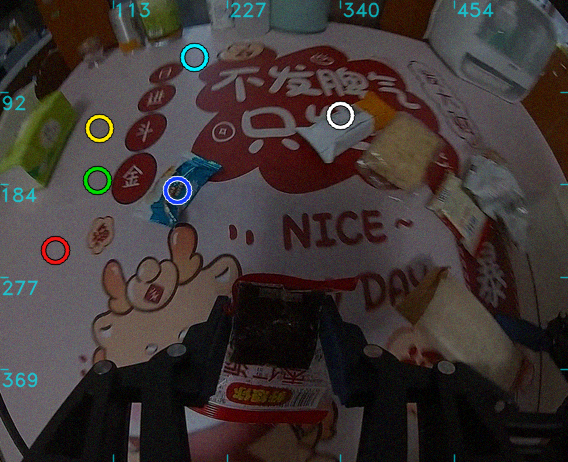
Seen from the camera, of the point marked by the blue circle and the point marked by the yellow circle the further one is the point marked by the yellow circle.
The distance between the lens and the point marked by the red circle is 18.8 centimeters.
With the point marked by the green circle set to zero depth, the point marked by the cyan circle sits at 9.4 centimeters.
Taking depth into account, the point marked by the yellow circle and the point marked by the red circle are 17.2 centimeters apart.
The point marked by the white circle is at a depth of 24.1 centimeters.
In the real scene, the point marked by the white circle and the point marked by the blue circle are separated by 17.7 centimeters, point to point.
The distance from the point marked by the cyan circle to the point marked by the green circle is 24.7 centimeters.
